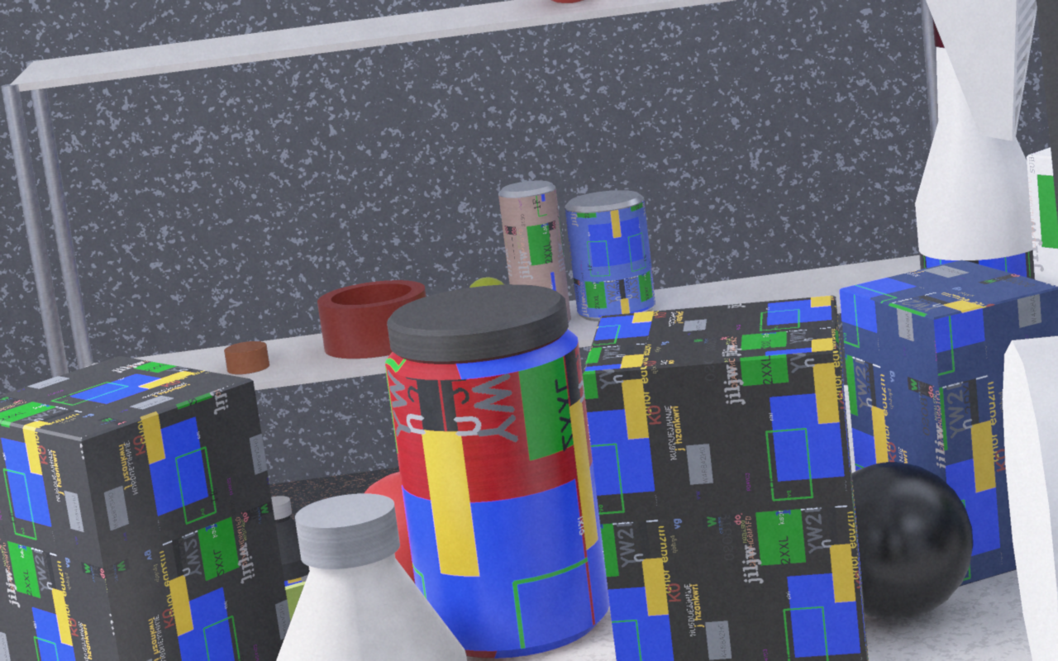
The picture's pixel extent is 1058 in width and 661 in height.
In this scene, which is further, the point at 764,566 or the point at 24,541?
the point at 24,541

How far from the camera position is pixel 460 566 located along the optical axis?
1027mm

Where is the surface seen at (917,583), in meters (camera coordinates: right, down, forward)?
(0.160, 0.105, 0.997)

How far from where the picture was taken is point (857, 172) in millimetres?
3817

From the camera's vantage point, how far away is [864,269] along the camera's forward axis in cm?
232.0

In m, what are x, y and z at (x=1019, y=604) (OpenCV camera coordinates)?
(0.209, 0.117, 1.029)

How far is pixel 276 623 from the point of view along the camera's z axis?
0.788m

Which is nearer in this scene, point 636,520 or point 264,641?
point 636,520

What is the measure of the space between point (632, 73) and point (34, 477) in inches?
120.24

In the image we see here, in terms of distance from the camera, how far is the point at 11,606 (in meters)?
0.782

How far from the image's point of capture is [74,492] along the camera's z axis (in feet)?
2.417

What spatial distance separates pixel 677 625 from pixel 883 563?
296mm

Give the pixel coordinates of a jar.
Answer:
(498,468)

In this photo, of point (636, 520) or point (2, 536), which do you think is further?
point (2, 536)

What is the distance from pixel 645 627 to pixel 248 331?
123.56 inches

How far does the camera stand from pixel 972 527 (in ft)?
3.454

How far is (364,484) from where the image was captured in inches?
150.45

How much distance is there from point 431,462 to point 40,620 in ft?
0.905
